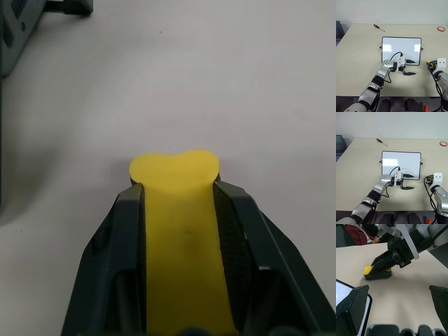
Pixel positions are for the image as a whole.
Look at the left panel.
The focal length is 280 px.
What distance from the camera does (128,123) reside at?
4.82 inches

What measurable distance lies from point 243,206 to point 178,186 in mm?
28

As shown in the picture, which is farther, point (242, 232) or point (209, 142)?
point (209, 142)

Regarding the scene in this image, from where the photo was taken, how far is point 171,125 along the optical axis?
0.124 m

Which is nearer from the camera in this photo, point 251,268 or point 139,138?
point 251,268

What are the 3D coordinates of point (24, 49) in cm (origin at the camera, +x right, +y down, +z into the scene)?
(-6.9, -5.7, 12.7)

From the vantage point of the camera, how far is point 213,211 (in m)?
0.097

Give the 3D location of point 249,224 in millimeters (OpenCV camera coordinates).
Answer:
(20, 14, 70)

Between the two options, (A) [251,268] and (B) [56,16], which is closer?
(A) [251,268]

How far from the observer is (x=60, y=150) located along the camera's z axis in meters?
0.113

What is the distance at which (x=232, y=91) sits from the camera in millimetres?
132

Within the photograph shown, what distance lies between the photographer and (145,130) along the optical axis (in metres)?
0.122

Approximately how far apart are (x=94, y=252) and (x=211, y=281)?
3.9 cm

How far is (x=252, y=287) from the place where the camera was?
2.53 inches

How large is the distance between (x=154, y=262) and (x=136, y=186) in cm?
2.6

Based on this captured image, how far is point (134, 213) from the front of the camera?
0.072 meters

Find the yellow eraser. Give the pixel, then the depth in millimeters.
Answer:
[174,171], 101 millimeters

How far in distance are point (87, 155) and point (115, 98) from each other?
30mm
